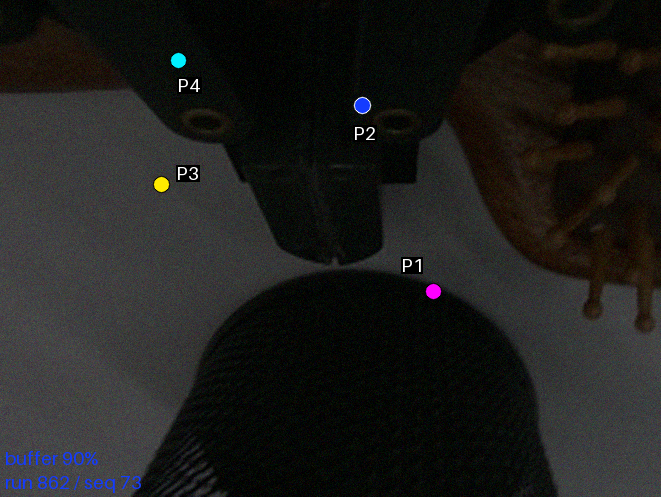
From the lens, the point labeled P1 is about 12.4 cm away.
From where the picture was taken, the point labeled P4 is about 5.8 cm away.
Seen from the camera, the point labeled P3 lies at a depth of 12.5 cm.
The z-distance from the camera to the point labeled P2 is 6.2 cm.
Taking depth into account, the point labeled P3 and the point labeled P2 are 7.4 cm apart.
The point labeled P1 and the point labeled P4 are 8.1 cm apart.
